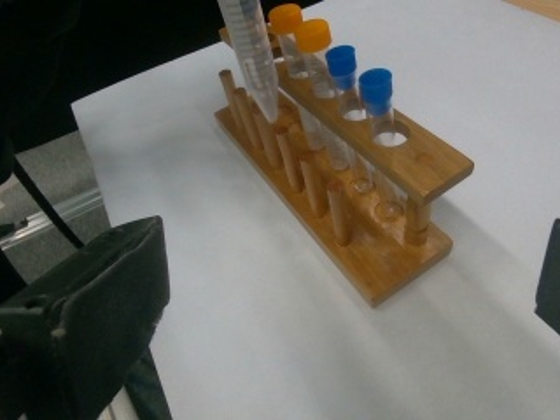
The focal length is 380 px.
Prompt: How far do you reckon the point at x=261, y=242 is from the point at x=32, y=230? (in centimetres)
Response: 125.5 cm.

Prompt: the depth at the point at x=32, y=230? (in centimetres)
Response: 127.5 cm.

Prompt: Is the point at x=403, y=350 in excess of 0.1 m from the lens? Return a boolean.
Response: True

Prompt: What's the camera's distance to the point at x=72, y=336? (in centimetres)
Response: 6.1 cm.

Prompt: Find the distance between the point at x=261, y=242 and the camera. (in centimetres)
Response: 28.5 cm.

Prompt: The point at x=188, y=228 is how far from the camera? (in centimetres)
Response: 30.8 cm.

